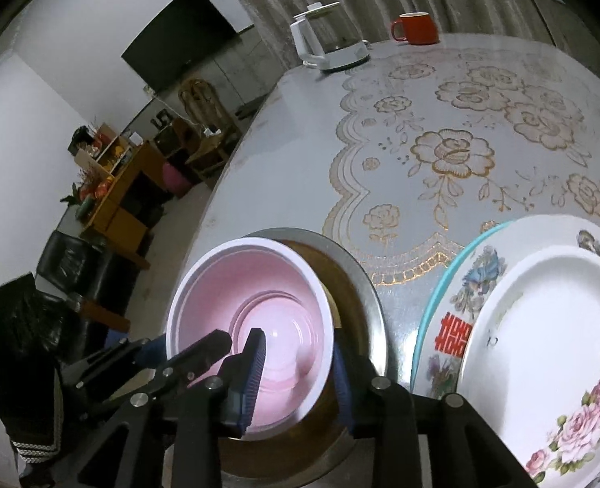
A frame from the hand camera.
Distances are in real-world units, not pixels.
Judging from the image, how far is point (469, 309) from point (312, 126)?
about 13.1 inches

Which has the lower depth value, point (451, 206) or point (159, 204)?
point (451, 206)

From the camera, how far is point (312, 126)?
about 13.9 inches

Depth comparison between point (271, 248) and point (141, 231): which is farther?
point (141, 231)

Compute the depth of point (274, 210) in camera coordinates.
about 10.9 inches

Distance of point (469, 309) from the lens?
about 4.1 inches

